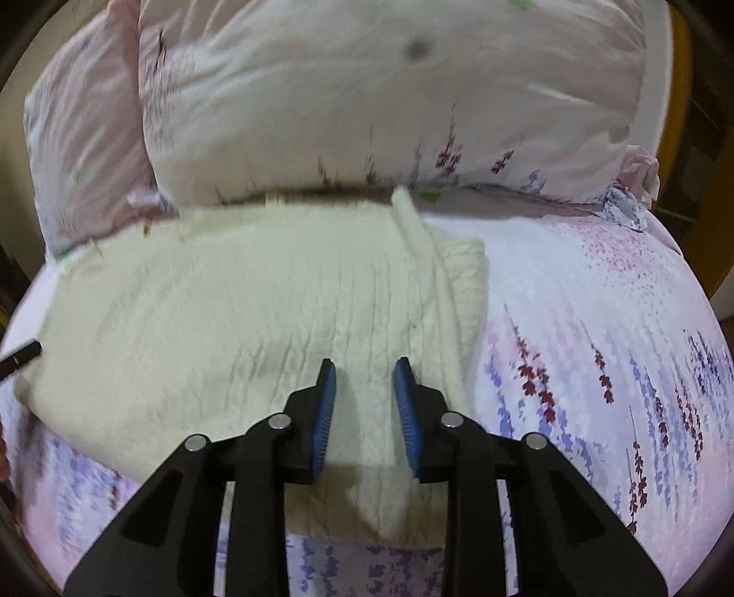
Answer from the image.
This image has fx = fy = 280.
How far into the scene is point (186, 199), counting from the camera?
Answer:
Close to 24.5 cm.
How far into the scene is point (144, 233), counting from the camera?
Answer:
Close to 25.5 cm.
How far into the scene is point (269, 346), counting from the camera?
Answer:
Close to 13.4 cm.
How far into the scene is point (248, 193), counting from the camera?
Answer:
Close to 23.8 cm.
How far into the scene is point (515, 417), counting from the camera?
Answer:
Close to 12.1 cm.
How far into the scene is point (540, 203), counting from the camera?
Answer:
Close to 23.9 cm.
